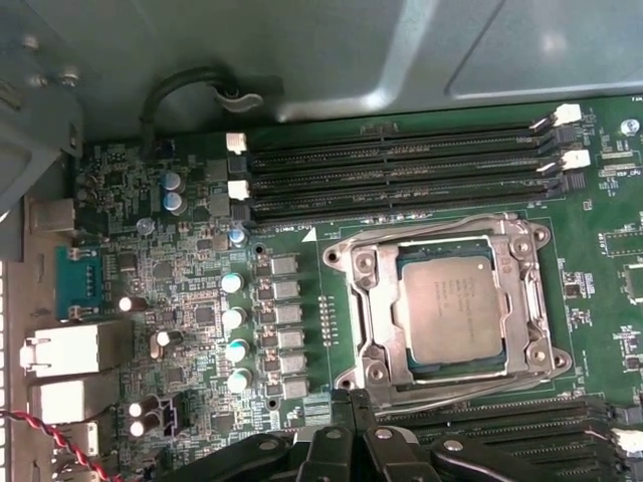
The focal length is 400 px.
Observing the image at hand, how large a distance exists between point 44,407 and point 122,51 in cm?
12.6

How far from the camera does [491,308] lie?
6.60 inches

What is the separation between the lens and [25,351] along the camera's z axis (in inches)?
5.54

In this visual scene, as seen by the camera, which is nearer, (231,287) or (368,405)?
(368,405)

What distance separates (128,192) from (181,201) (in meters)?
0.029

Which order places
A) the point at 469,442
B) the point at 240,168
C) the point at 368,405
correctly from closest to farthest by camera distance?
the point at 469,442 → the point at 368,405 → the point at 240,168

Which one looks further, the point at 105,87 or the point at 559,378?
the point at 559,378

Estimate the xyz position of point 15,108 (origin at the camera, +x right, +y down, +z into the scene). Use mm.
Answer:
(-86, -39, 112)

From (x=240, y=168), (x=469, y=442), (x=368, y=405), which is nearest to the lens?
(x=469, y=442)

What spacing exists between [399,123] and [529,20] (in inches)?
2.59

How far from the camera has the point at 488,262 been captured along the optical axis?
17.0 cm

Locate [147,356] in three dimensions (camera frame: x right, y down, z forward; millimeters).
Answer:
(-75, 48, 171)

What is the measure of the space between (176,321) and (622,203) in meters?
0.209

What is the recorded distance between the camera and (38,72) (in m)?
0.121

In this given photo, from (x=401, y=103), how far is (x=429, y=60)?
32mm

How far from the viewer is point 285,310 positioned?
0.547 ft

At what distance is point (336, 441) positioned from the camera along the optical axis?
0.331 feet

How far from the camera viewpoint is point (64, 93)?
13.5cm

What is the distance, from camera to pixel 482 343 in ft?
0.544

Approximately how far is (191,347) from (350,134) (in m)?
0.119

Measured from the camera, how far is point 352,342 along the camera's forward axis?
17.2cm

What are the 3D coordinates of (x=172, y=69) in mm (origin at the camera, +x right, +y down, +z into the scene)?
(-52, -63, 140)

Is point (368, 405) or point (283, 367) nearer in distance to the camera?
point (368, 405)
